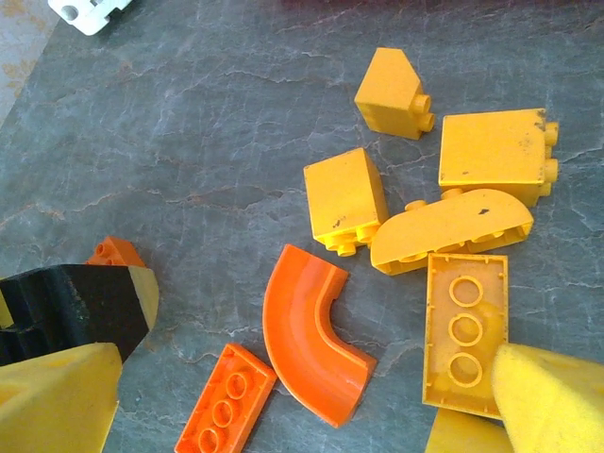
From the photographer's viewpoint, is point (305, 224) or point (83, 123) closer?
point (305, 224)

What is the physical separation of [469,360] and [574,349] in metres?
0.040

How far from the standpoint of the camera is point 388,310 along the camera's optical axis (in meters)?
0.181

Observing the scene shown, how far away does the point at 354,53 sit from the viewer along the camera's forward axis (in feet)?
0.759

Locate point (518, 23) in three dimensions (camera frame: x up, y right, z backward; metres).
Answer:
(0.105, 0.111, -0.191)

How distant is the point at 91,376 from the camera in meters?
0.081

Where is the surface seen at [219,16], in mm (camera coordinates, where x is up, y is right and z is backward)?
(170, -71, -301)

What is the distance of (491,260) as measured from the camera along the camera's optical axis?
0.513 feet

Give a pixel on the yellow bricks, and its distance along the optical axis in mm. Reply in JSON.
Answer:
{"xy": [472, 222], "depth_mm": 145}

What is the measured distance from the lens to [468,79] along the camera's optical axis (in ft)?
0.638

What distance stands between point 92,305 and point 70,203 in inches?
7.73

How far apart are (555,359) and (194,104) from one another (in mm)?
276

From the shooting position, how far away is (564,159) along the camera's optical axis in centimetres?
16.5

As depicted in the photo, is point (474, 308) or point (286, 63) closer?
point (474, 308)

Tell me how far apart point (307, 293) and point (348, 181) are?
0.194 ft

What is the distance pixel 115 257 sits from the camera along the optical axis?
24.8 centimetres

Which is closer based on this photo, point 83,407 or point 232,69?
point 83,407

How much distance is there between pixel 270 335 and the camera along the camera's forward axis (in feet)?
0.605
